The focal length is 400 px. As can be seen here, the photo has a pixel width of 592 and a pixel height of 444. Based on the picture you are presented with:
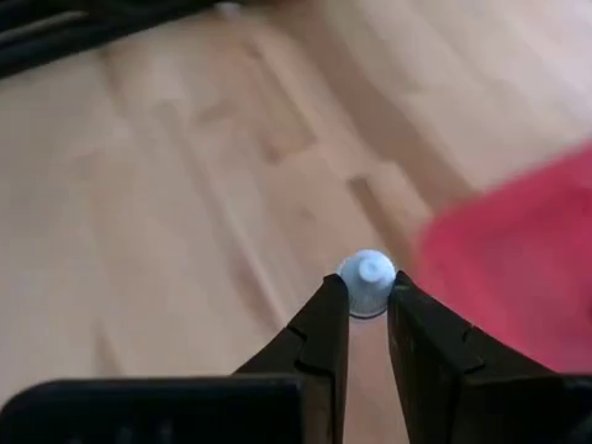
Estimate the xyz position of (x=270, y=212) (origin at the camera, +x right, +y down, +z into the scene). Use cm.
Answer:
(-1.8, -0.7, 29.6)

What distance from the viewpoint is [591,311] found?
0.250 m

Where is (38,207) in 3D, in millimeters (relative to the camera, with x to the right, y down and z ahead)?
(-187, -10, 309)

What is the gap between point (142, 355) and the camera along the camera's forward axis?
0.262 metres

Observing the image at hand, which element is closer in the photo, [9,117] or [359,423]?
[359,423]

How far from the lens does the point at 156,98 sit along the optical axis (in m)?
0.344

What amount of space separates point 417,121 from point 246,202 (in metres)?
0.153

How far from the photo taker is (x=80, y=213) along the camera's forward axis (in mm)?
305

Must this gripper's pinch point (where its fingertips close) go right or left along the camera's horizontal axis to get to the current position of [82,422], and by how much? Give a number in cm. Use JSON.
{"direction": "left", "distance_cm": 4.0}

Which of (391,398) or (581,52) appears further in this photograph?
(581,52)

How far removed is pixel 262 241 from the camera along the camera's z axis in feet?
0.942

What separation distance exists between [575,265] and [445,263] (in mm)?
93

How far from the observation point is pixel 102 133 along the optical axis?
332 mm

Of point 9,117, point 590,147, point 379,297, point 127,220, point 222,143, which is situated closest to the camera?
point 379,297

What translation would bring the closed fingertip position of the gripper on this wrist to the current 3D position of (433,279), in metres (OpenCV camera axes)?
(0.073, 0.020, 0.158)

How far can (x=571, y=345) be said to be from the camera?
0.798ft

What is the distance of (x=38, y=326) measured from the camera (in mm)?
274

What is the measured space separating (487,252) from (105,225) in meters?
0.274

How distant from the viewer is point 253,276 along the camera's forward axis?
10.92 inches

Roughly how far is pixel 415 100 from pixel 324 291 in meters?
0.278

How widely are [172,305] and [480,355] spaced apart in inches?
9.55

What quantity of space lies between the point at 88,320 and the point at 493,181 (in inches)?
11.94

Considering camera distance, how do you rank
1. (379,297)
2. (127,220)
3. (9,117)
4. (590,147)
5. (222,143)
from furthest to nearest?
(9,117), (222,143), (127,220), (590,147), (379,297)

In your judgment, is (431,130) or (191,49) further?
(191,49)

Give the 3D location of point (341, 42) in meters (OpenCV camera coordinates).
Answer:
(0.041, -0.161, 0.357)

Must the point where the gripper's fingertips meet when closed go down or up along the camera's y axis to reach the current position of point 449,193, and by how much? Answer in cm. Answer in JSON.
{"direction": "up", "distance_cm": 4.1}

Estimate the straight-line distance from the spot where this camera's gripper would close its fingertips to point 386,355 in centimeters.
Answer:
16.3
